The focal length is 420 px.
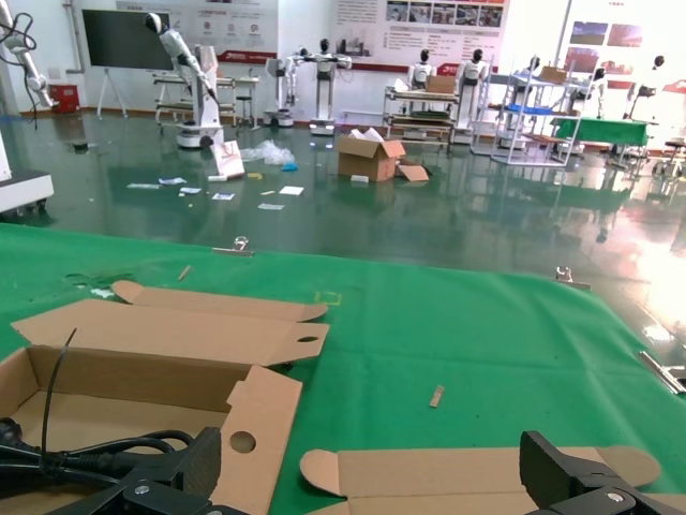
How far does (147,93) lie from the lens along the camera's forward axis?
5776 mm

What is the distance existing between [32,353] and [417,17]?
19.796 feet

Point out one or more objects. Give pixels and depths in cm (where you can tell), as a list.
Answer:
- cord (98, 452)
- plain lid (449, 472): 36.0 cm

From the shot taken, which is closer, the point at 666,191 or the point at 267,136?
the point at 666,191

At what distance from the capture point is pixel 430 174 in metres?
4.46

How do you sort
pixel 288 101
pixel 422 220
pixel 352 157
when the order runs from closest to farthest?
pixel 422 220, pixel 352 157, pixel 288 101

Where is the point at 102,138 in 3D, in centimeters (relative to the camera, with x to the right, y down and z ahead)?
(-282.0, -140.8, 483.0)

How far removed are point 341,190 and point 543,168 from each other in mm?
2587

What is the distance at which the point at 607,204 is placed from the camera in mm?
3916

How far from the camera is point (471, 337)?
558 millimetres

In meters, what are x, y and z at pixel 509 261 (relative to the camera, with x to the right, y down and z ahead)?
(1.060, 0.006, 2.704)

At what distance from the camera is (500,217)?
343.1 centimetres

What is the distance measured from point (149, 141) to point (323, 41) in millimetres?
2527

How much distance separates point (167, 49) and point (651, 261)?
4.53 metres

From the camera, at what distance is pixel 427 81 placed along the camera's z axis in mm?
5324

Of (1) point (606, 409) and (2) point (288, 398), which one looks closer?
(2) point (288, 398)

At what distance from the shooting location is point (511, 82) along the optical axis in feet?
16.00

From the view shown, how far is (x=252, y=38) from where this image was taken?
546.1cm
